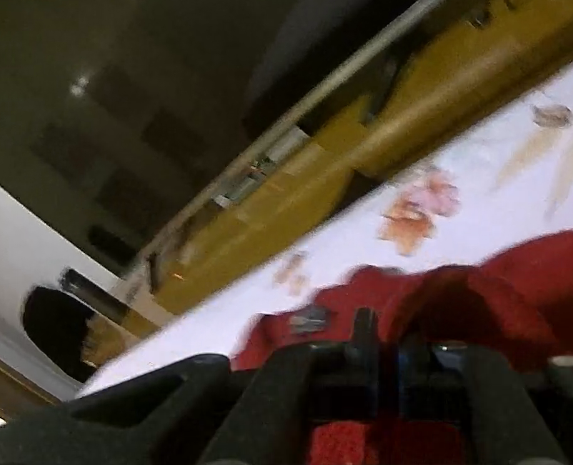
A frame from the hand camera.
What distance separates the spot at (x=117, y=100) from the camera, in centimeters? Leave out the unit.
99.0

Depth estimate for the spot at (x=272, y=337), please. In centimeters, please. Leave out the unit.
37.9

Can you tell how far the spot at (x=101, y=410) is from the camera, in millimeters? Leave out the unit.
76

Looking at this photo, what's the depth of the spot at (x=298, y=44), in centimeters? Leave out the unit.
79.9

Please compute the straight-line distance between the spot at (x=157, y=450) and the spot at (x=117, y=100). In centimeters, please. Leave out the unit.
101.9

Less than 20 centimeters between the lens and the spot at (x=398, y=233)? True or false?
false

